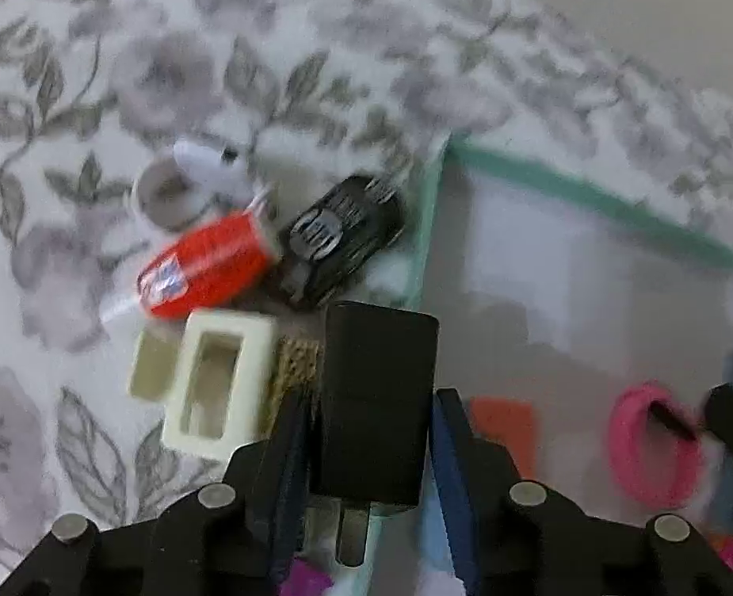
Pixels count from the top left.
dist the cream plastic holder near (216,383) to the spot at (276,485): 3 inches
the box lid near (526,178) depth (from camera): 9 inches
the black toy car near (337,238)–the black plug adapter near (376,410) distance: 4 inches
